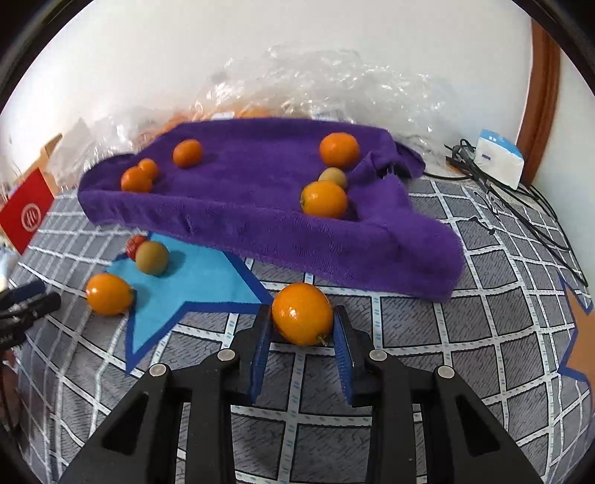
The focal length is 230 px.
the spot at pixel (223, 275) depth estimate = 0.149 m
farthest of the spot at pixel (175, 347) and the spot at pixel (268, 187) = The spot at pixel (268, 187)
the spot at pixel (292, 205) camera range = 0.183 m
